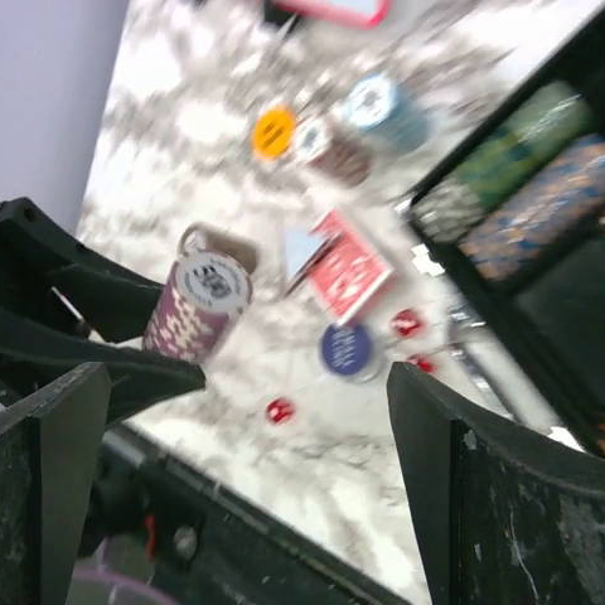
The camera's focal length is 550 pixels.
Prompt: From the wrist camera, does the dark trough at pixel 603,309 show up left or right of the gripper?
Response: Right

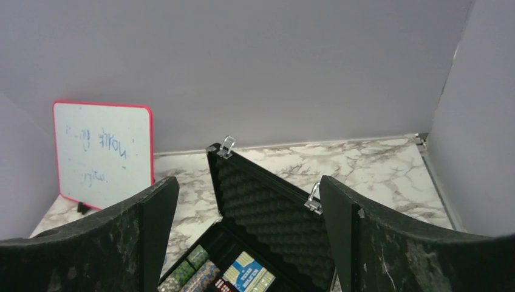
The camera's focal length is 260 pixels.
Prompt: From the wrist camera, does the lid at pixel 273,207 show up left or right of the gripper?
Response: Right

